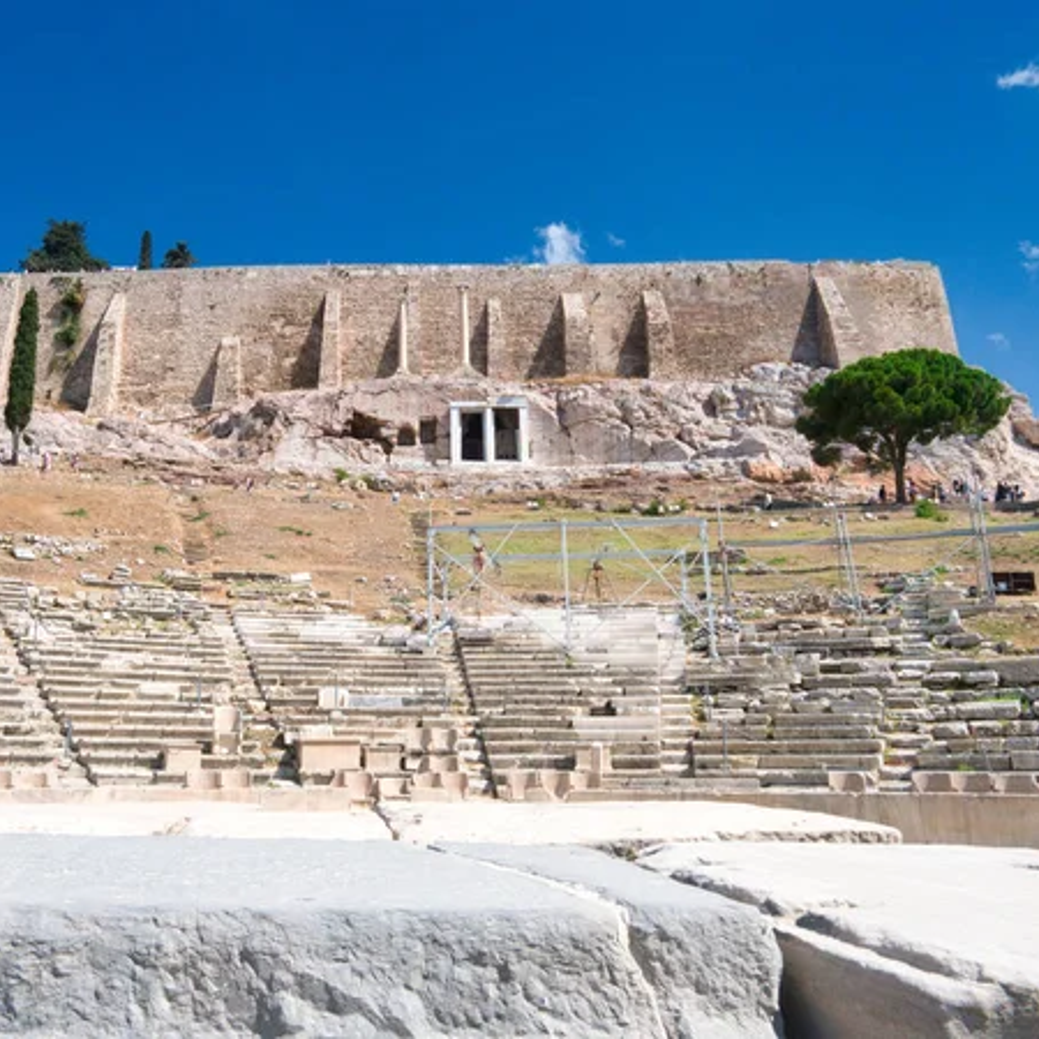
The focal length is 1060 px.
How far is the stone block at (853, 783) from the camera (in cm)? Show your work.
Edge pixels: (828, 781), (872, 783)
Physical size ≈ 41.6 cm
Size in the image = √((872 - 828)² + (783 - 781)²) = 44 px
Distance from the camera = focal length · physical size / size in the image = 1060 · 41.6 / 44 = 1002.2 cm
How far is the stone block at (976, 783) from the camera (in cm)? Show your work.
Edge pixels: (956, 789), (997, 788)
Physical size ≈ 36.4 cm
Size in the image = √((997 - 956)² + (789 - 788)²) = 41 px
Distance from the camera = focal length · physical size / size in the image = 1060 · 36.4 / 41 = 941.1 cm
